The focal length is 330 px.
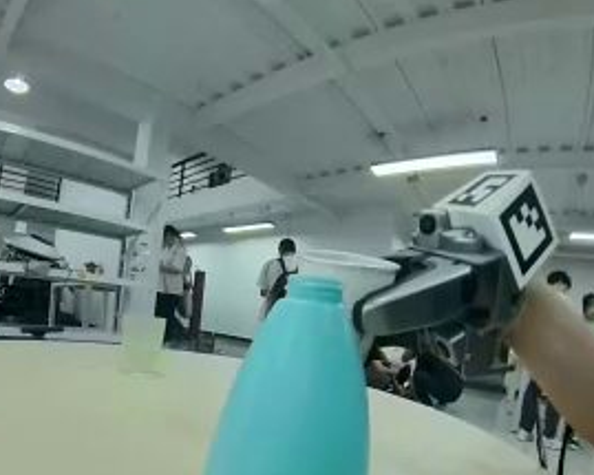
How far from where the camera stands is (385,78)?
289.1 centimetres

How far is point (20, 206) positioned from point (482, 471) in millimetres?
2400

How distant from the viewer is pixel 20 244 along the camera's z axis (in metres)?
1.622

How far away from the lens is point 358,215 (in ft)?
17.768

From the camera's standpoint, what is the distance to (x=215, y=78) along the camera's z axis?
115.94 inches

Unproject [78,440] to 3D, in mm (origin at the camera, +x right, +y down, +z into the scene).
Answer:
(-169, 159, 192)

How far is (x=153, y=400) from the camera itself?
1.141 feet

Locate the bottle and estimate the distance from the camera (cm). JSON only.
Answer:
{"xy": [288, 398], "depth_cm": 12.5}

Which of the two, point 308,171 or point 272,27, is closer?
point 272,27

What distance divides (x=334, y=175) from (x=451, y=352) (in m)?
4.660

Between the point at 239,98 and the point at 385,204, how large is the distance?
3032 millimetres

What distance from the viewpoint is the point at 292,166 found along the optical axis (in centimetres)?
467.4

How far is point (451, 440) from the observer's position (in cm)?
36.9

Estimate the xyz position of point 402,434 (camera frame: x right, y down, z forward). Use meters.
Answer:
(0.143, 0.229, 0.373)

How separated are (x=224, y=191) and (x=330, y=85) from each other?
2700 mm

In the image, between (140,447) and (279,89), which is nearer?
(140,447)

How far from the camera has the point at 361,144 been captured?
13.049 feet

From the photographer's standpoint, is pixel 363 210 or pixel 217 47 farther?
pixel 363 210
